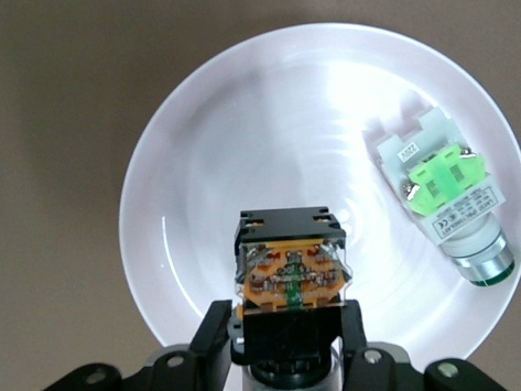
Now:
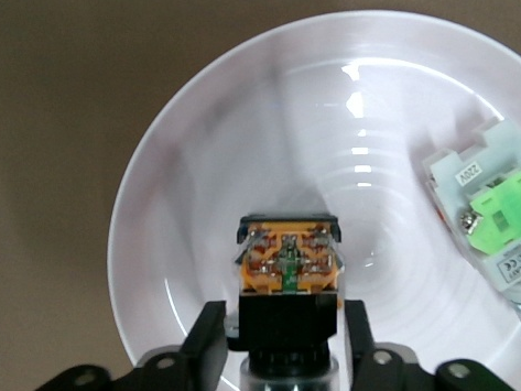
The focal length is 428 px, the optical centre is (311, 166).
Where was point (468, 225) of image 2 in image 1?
[408, 193]
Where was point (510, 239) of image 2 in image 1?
[442, 203]
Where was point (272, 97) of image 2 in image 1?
[250, 94]
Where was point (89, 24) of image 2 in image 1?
[97, 38]
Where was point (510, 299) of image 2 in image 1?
[448, 253]
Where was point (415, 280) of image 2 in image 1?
[375, 242]
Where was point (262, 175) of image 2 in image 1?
[244, 159]
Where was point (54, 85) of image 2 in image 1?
[69, 89]
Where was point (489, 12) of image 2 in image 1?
[426, 20]
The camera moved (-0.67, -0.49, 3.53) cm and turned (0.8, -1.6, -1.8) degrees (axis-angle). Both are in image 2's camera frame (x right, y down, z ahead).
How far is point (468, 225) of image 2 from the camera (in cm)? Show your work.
Match in image 1: (408, 193)
Lens distortion: small
Without the rotation = (408, 193) rotated by (-0.8, 1.6, 1.8) degrees = (420, 202)
Disparity in x = 420 - 468 = -48 px
Pixels from centre = 420 - 311 = 109 px
Depth = (focal length * move right - pixels from centre * move ahead) / disparity = (428 * (-0.67) - 109 * 3.53) / (-48) = (-286.76 - 384.77) / (-48) = -671.53 / (-48) = 14.0 cm
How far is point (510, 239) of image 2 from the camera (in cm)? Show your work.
Match in image 1: (442, 203)
Lens distortion: small
Without the rotation = (442, 203) rotated by (-0.8, 1.6, 1.8) degrees = (454, 214)
Disparity in x = 454 - 510 = -56 px
Pixels from centre = 454 - 311 = 143 px
Depth = (focal length * move right - pixels from centre * move ahead) / disparity = (428 * (-0.67) - 143 * 3.53) / (-56) = (-286.76 - 504.79) / (-56) = -791.55 / (-56) = 14.1 cm
